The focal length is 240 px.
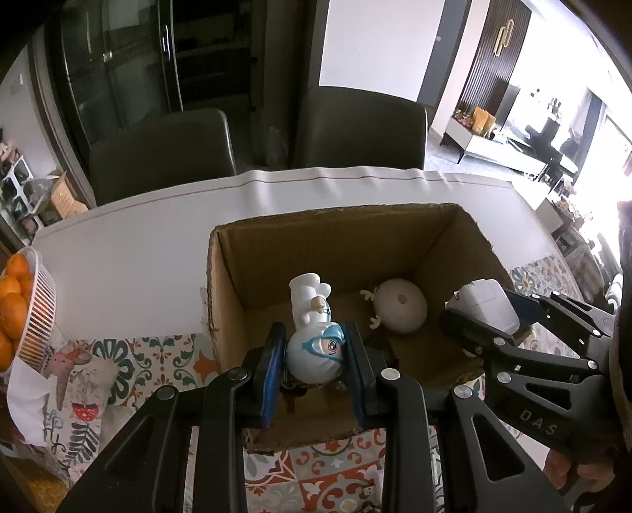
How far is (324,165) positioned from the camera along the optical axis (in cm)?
62.6

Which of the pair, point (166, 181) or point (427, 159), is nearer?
point (166, 181)

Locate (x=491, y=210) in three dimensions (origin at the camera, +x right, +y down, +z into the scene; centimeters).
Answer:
(44.6, -14.6, 47.4)

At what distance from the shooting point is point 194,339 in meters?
0.264

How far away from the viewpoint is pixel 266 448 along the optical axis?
94mm

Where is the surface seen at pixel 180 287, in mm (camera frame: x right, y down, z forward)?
(-183, 26, 299)

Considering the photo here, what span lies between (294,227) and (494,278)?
187 millimetres

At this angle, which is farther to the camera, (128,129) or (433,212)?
(128,129)

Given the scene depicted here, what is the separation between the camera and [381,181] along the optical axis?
46.0 cm

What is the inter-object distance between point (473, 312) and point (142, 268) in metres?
0.405

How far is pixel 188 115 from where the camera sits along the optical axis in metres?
0.368

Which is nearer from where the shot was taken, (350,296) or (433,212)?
(433,212)

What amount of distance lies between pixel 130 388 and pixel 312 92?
2.300 feet

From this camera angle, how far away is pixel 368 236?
0.210 metres

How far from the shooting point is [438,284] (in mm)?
266

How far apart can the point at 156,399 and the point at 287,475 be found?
0.738 ft

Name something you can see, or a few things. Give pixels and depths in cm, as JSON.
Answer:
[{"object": "cardboard box", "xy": [324, 245], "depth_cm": 20.4}, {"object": "white toy figurine", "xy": [314, 343], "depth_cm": 9.8}, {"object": "white egg-shaped toy", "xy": [401, 312], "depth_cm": 25.8}]

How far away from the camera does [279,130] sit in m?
1.350
